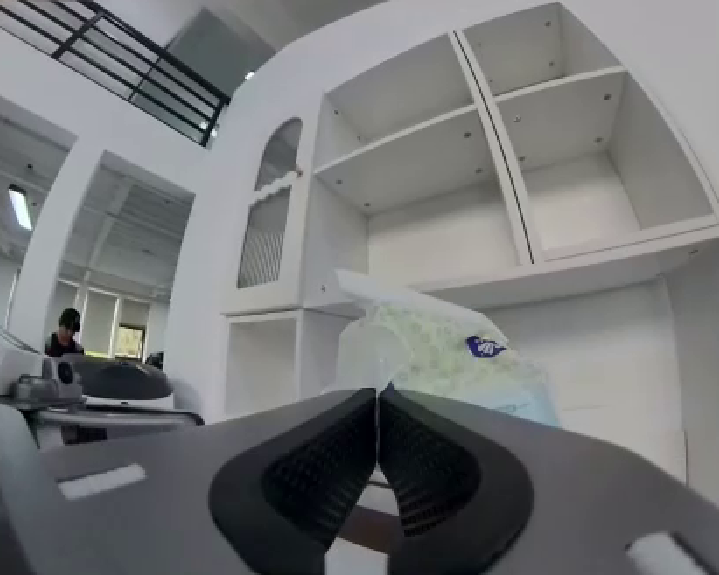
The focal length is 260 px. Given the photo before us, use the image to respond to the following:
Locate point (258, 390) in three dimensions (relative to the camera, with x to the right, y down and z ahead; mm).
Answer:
(-276, 284, 694)

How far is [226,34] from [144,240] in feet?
9.389

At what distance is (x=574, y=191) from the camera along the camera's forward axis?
0.463 m

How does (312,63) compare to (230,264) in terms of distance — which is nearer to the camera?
(230,264)

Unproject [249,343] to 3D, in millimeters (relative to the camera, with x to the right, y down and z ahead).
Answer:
(-297, 154, 695)

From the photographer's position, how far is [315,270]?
560 mm

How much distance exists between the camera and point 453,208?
2.064ft

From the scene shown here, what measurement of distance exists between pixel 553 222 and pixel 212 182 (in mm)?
2006

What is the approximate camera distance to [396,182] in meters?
0.613

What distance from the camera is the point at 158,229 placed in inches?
106.25

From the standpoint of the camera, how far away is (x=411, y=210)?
700mm

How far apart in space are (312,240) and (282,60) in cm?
223.9

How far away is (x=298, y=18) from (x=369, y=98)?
152.80 inches

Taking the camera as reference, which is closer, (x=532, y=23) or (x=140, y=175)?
(x=532, y=23)

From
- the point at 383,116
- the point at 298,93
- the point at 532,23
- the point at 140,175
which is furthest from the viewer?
the point at 140,175

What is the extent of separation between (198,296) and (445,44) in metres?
1.571

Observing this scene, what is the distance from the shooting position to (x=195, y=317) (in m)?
1.347

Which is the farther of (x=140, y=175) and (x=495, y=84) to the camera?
(x=140, y=175)

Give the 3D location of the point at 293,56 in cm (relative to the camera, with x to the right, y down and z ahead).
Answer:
(-57.5, -182.0, 162.5)

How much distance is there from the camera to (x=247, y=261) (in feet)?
2.123

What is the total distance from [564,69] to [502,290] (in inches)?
27.34

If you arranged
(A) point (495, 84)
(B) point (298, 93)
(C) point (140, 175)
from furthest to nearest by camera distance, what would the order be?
(C) point (140, 175) > (B) point (298, 93) > (A) point (495, 84)

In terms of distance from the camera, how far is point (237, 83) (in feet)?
9.034
